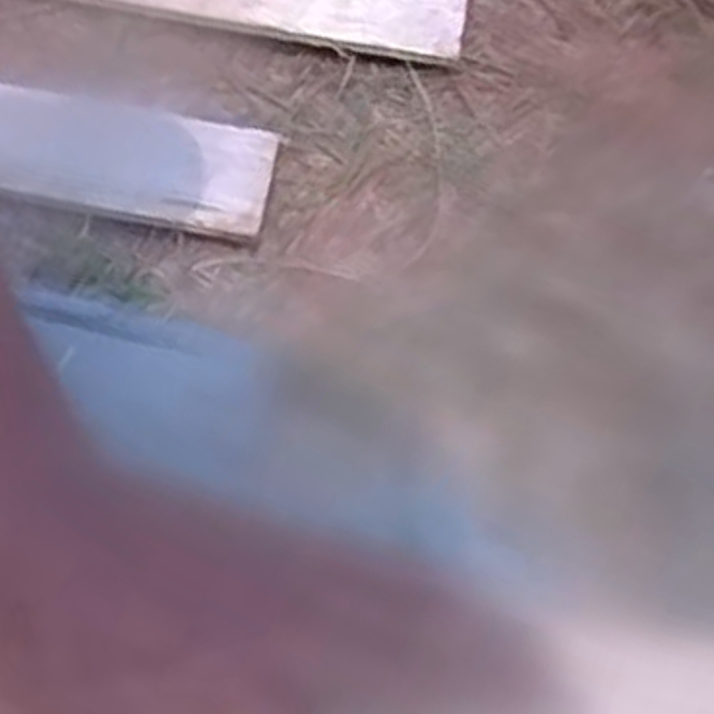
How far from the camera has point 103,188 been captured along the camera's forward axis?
0.692 metres

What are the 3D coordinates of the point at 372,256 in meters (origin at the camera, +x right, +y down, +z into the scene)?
(0.008, -0.058, 0.719)

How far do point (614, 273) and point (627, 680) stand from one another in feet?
1.328

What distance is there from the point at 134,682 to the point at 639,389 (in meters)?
0.451

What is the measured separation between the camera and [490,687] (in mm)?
362

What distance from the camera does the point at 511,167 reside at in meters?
0.771

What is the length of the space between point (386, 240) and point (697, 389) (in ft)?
0.633

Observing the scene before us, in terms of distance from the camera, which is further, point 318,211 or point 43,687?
point 318,211

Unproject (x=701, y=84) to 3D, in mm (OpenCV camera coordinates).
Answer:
(225, -181, 849)

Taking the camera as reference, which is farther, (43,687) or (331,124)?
(331,124)

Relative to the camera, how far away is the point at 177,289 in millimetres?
703

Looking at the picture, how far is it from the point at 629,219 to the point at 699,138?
0.082 metres

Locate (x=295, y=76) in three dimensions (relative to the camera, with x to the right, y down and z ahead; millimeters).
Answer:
(-40, -179, 785)

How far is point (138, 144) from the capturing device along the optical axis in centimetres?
71.7

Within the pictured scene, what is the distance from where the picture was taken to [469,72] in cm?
80.6

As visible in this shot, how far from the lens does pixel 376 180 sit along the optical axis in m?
0.743

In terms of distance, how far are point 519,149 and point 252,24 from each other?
7.46 inches

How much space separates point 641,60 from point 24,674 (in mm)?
660

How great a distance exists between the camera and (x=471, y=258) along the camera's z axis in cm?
73.8

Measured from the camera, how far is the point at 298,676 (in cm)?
33.8
